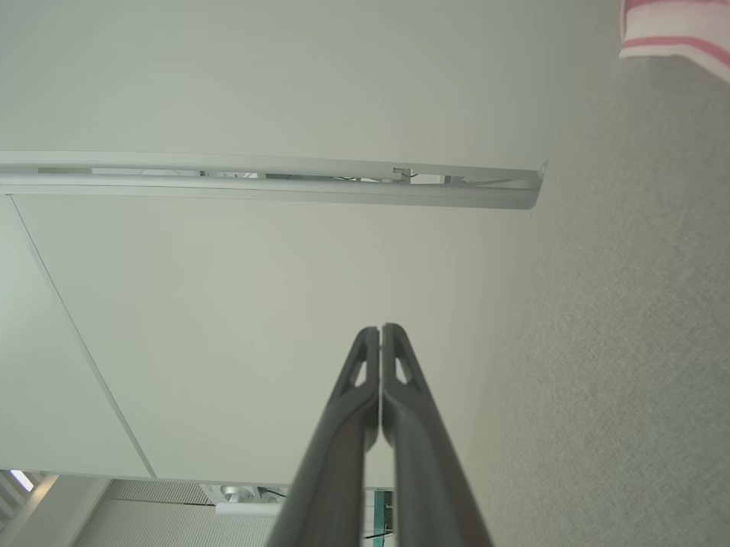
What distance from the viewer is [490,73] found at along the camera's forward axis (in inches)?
23.65

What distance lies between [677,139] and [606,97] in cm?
8.8

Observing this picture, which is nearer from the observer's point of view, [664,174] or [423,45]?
[664,174]

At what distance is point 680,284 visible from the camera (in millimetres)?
170

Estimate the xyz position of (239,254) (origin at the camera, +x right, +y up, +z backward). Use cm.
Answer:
(-25.3, 3.8, -76.5)

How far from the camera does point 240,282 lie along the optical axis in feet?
2.61

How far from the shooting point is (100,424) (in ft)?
3.34

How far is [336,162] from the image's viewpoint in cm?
69.5

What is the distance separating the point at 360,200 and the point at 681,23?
578 mm

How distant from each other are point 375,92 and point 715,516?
647 millimetres

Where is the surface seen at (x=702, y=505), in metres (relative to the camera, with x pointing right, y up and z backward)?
(0.146, -0.100, -0.144)

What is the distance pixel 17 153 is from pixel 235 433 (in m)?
0.80

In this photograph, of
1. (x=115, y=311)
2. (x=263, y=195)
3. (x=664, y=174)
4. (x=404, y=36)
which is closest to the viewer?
(x=664, y=174)

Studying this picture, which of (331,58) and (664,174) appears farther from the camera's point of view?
(331,58)

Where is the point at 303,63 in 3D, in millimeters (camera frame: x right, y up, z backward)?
(-97, 333, -622)

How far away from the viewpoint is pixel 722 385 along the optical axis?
14.2 centimetres

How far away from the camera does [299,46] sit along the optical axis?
0.61 m

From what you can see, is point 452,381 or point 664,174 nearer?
point 664,174

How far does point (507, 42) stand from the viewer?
1.896 feet

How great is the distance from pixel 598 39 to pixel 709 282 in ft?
0.69

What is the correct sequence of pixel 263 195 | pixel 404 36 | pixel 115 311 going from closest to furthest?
pixel 404 36 < pixel 263 195 < pixel 115 311

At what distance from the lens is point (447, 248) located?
742 mm

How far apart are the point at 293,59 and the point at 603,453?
2.159ft
